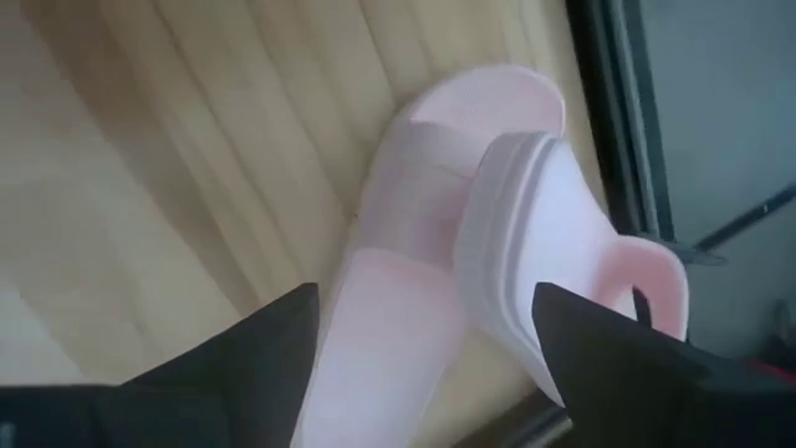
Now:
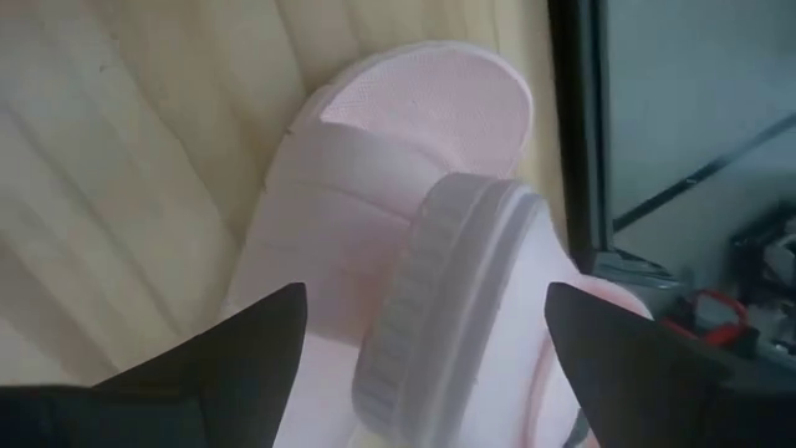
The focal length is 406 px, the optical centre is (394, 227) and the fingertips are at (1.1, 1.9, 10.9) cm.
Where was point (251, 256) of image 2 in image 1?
[362, 225]
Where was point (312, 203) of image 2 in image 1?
[408, 179]
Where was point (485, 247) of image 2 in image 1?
[525, 171]
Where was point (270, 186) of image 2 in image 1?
[374, 173]
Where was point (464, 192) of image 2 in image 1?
[510, 143]
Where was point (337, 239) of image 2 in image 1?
[429, 201]
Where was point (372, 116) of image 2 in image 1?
[446, 117]
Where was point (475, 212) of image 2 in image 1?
[518, 153]
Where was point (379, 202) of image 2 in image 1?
[457, 172]
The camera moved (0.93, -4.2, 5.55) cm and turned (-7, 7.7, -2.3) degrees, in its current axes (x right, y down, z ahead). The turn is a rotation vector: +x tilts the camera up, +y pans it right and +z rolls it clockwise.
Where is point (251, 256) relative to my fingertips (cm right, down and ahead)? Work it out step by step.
Match in image 1: (362, 225)
Lens distortion: small
Without the rotation = (362, 225) rotated by (7, -7.7, 2.3) degrees = (307, 172)
Parallax in y = 172 - 256 = -84 px
Pixels from centre = 172 - 227 = -55 px
Depth = (focal length · move down - pixels from centre · move ahead) / parallax = (406 · (-4.2) - (-55) · 5.55) / (-84) = (-1705.2 - (-305.25)) / (-84) = -1399.95 / (-84) = 16.7 cm
Right of the camera = (x - centre x) · depth / focal length = (251 - 394) · 16.7 / 406 = -5.9 cm
Down from the camera = (y - centre y) · depth / focal length = (256 - 227) · 16.7 / 406 = 1.2 cm
From the fingertips = (right, down, depth) - fingertips = (-5.9, 1.2, 16.7) - (1.1, 1.9, 10.9) = (-7.0, -0.7, 5.8) cm
Between the fingers? no
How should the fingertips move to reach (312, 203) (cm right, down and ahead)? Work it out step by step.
Match in image 1: (408, 179)
Lens distortion: small
Without the rotation = (408, 179) rotated by (7, -7.7, 2.3) degrees = (356, 127)
Parallax in y = 127 - 203 = -76 px
Pixels from centre = 127 - 227 = -100 px
Depth = (focal length · move down - pixels from centre · move ahead) / parallax = (406 · (-4.2) - (-100) · 5.55) / (-76) = (-1705.2 - (-555)) / (-76) = -1150.2 / (-76) = 15.1 cm
Right of the camera = (x - centre x) · depth / focal length = (312 - 394) · 15.1 / 406 = -3.0 cm
Down from the camera = (y - centre y) · depth / focal length = (203 - 227) · 15.1 / 406 = -0.9 cm
From the fingertips = (right, down, depth) - fingertips = (-3.0, -0.9, 15.1) - (1.1, 1.9, 10.9) = (-4.1, -2.8, 4.2) cm
Between the fingers? no
